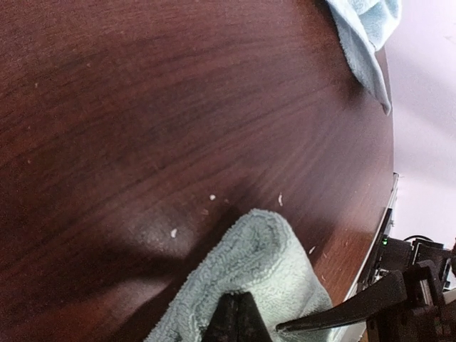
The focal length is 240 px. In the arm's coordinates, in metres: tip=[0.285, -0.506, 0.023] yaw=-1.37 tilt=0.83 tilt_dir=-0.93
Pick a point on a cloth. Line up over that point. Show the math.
Cloth: pixel (258, 258)
Where the gripper would land: (214, 289)
Error right in the image ≈ 0.010 m
Error up in the image ≈ 0.019 m
Image right, in the arm's axes = (cos(yaw), sin(yaw)) = (cos(-1.37), sin(-1.37)) = (0.199, -0.980)
Image up, in the arm's axes = (-sin(yaw), cos(yaw)) = (0.980, 0.199)
Move = error right * image right + error up * image up = 0.010 * (0.199, -0.980) + 0.019 * (0.980, 0.199) = (0.021, -0.006) m
New position = tip + move = (0.285, -0.506) + (0.021, -0.006) = (0.306, -0.512) m
Length of the move = sqrt(0.021^2 + (-0.006)^2) = 0.022 m
Lined up to begin with (within 0.02 m)? 0.022 >= 0.02, so no
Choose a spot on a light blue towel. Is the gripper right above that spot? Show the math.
Light blue towel: pixel (366, 23)
Where the gripper would land: (214, 289)
Error right in the image ≈ 0.163 m
Error up in the image ≈ 0.195 m
Image right, in the arm's axes = (cos(yaw), sin(yaw)) = (cos(-1.37), sin(-1.37)) = (0.199, -0.980)
Image up, in the arm's axes = (-sin(yaw), cos(yaw)) = (0.980, 0.199)
Move = error right * image right + error up * image up = 0.163 * (0.199, -0.980) + 0.195 * (0.980, 0.199) = (0.224, -0.121) m
New position = tip + move = (0.285, -0.506) + (0.224, -0.121) = (0.509, -0.627) m
Length of the move = sqrt(0.224^2 + (-0.121)^2) = 0.255 m
Lined up (within 0.02 m)? 0.255 >= 0.02, so no
